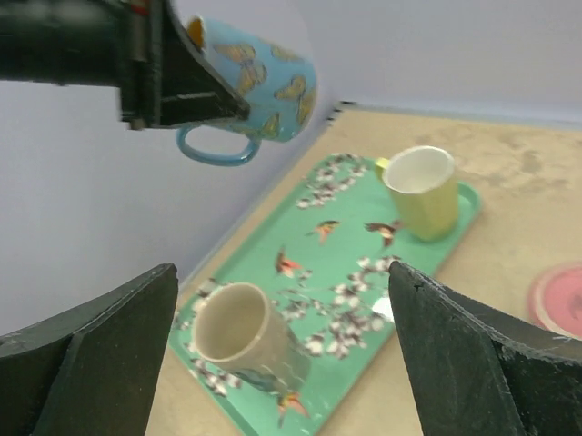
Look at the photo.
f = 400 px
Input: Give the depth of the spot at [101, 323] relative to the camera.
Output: About 0.090 m from the camera.
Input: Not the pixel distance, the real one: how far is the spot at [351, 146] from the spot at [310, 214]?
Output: Close to 0.179 m.
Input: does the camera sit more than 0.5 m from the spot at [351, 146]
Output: yes
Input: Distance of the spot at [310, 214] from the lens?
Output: Roughly 0.683 m from the viewpoint.
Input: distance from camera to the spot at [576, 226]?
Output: 0.482 m.
